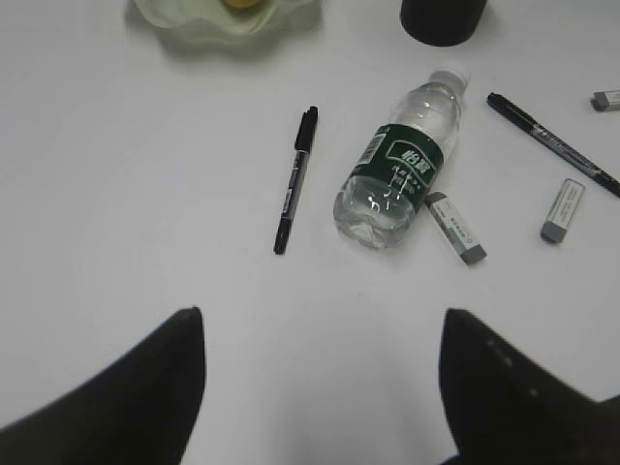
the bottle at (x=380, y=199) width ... 5.4 cm.
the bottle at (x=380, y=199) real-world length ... 17.3 cm.
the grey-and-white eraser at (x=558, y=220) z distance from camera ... 37.3 cm.
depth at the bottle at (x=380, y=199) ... 33.4 cm.
